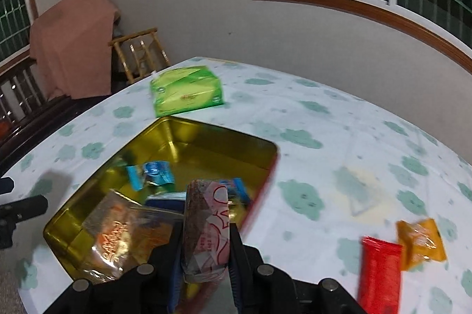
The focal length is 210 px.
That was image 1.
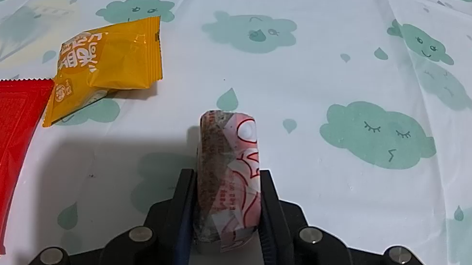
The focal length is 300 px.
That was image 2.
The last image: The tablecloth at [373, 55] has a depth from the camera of 0.19 m.
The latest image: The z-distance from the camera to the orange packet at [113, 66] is 0.15 m.
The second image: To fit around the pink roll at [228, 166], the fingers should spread 0.02 m.
